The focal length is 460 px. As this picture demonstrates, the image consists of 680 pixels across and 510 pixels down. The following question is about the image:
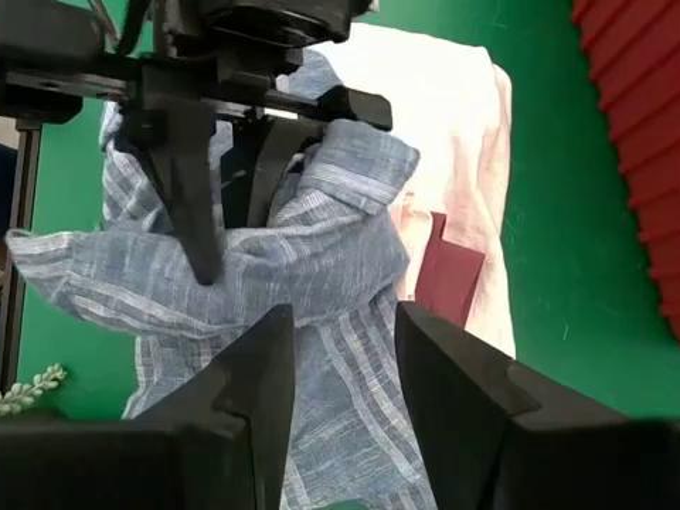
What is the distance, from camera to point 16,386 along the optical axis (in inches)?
13.53

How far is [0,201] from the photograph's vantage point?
0.606 meters

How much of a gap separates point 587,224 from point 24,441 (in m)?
0.474

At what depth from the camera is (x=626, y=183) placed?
0.445 meters

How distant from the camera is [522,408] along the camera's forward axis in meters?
0.064

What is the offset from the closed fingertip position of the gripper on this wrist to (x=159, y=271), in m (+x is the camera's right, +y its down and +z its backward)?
(-0.075, -0.012, -0.073)

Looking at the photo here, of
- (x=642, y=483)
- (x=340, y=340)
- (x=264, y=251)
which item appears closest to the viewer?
(x=642, y=483)

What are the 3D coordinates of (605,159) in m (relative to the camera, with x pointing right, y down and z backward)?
(0.247, -0.089, -0.450)

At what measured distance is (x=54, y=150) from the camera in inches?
16.08

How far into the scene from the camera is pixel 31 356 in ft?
1.210

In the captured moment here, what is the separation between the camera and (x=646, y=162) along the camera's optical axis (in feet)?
1.355

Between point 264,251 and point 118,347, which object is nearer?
point 264,251

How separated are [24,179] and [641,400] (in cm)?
58.0

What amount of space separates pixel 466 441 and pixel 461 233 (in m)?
0.287

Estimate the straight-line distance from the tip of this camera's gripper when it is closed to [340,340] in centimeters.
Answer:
19.2

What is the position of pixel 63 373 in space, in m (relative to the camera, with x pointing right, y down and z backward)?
(-0.232, 0.099, -0.362)

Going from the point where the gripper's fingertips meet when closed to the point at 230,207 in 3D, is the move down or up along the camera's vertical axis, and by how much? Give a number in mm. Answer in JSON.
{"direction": "up", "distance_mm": 40}

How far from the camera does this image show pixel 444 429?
81mm

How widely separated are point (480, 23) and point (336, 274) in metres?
0.375

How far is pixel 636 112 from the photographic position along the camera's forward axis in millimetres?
414

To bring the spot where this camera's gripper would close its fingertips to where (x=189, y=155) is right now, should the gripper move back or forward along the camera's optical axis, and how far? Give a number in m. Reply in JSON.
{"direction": "forward", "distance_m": 0.068}

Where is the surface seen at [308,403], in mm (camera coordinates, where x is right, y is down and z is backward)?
(-23, 102, -313)

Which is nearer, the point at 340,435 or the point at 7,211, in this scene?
the point at 340,435

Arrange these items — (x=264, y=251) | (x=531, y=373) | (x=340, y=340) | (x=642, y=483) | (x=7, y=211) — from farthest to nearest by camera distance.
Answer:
(x=7, y=211) > (x=340, y=340) > (x=264, y=251) > (x=531, y=373) > (x=642, y=483)

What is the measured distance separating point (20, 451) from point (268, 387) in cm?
4.5

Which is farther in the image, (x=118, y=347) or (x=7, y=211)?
(x=7, y=211)

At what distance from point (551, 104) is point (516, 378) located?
1.488 ft
